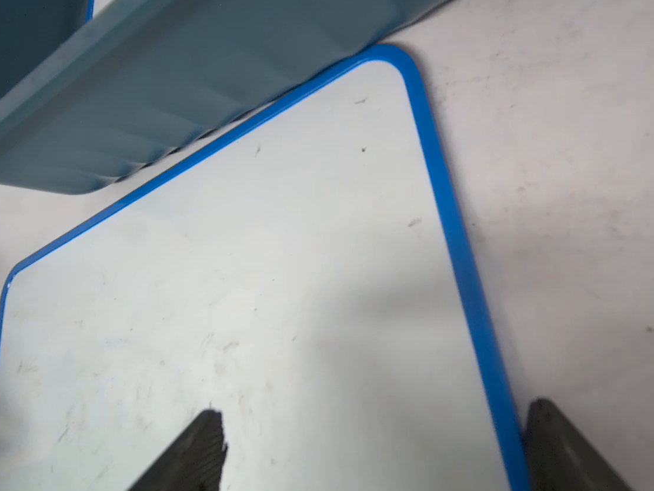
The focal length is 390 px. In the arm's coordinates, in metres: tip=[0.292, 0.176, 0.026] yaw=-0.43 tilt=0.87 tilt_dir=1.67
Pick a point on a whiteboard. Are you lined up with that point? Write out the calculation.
Whiteboard: at (269, 289)
Going straight down, the gripper lands at: (407, 423)
Offset right in the picture ~ -0.055 m
Offset up in the picture ~ 0.039 m
Picture right, in the arm's axes = (cos(yaw), sin(yaw)) = (cos(-0.43), sin(-0.43)) = (0.909, -0.417)
Picture up, in the arm's axes = (-sin(yaw), cos(yaw)) = (0.417, 0.909)
Move = offset right * picture right + offset up * picture up = -0.055 * (0.909, -0.417) + 0.039 * (0.417, 0.909) = (-0.034, 0.058) m
Target = tip + move = (0.292, 0.176) + (-0.034, 0.058) = (0.258, 0.234) m
Length of the move = sqrt((-0.034)**2 + 0.058**2) = 0.067 m
Lined up (within 0.02 m)? 0.067 >= 0.02, so no
